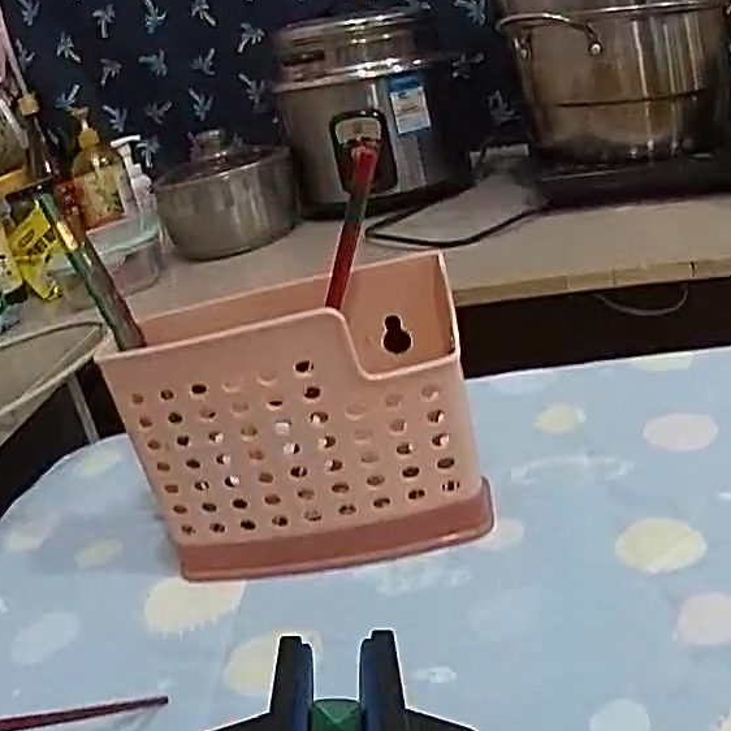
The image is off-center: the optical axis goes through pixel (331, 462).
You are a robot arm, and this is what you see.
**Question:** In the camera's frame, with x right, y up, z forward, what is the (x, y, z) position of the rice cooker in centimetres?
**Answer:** 3.5, 43.6, 90.8

